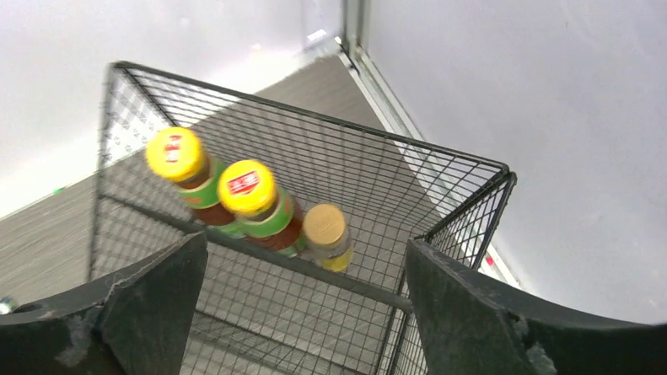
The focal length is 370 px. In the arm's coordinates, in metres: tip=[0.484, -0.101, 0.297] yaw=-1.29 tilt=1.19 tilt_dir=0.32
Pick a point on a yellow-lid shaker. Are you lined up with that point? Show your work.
Yellow-lid shaker: pixel (176, 158)
Going straight down, the gripper lands at: (333, 292)
Error right in the image ≈ -0.086 m
Error up in the image ≈ 0.064 m
Image right, in the arm's axes = (cos(yaw), sin(yaw)) = (cos(-1.29), sin(-1.29)) = (0.277, -0.961)
Image up, in the arm's axes = (-sin(yaw), cos(yaw)) = (0.961, 0.277)
Move = error right × image right + error up × image up = -0.086 × (0.277, -0.961) + 0.064 × (0.961, 0.277) = (0.038, 0.100) m
Target = tip + move = (0.484, -0.101) + (0.038, 0.100) = (0.522, -0.001) m
Length of the move = √(0.038² + 0.100²) = 0.107 m
Lined up (within 0.02 m)? 0.107 ≥ 0.02, so no
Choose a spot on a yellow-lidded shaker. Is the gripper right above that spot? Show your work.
Yellow-lidded shaker: pixel (325, 227)
Going straight down, the gripper lands at: (333, 292)
Error right in the image ≈ 0.004 m
Error up in the image ≈ 0.030 m
Image right, in the arm's axes = (cos(yaw), sin(yaw)) = (cos(-1.29), sin(-1.29)) = (0.277, -0.961)
Image up, in the arm's axes = (-sin(yaw), cos(yaw)) = (0.961, 0.277)
Move = error right × image right + error up × image up = 0.004 × (0.277, -0.961) + 0.030 × (0.961, 0.277) = (0.030, 0.004) m
Target = tip + move = (0.484, -0.101) + (0.030, 0.004) = (0.514, -0.097) m
Length of the move = √(0.030² + 0.004²) = 0.030 m
Lined up (within 0.02 m)? 0.030 ≥ 0.02, so no
